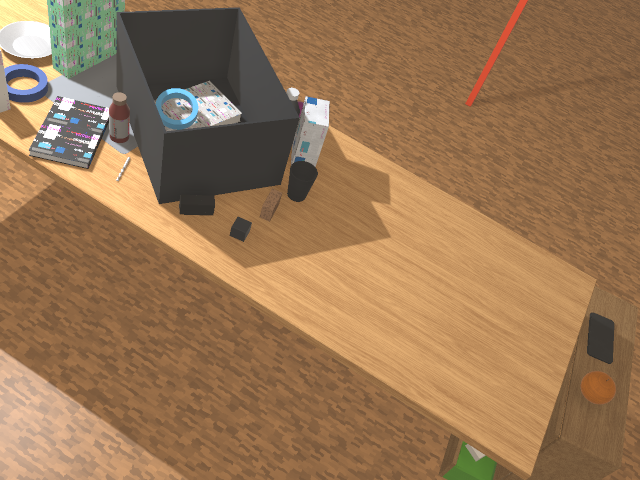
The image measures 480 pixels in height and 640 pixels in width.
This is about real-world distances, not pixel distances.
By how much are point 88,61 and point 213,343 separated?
39.49 inches

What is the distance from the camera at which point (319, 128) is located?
1557mm

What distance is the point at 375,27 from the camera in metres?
3.648

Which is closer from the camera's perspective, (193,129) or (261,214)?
(193,129)

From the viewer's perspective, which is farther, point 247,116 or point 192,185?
point 247,116

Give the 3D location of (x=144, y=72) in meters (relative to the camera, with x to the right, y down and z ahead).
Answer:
(-0.446, -0.425, 1.687)

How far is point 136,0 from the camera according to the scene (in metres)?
3.292

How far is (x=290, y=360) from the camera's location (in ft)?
7.469

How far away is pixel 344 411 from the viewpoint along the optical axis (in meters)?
2.208

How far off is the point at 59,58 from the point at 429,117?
2.026 metres

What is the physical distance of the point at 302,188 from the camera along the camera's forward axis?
5.097ft

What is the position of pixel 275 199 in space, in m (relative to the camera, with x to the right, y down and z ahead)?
(-0.102, -0.093, 1.529)

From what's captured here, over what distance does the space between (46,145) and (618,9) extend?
4190 mm

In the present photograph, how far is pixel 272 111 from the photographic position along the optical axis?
1.571 metres

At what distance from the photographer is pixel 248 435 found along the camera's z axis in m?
2.081

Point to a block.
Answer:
(240, 229)

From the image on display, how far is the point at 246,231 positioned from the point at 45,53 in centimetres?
74.3

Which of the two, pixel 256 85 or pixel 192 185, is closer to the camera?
pixel 192 185
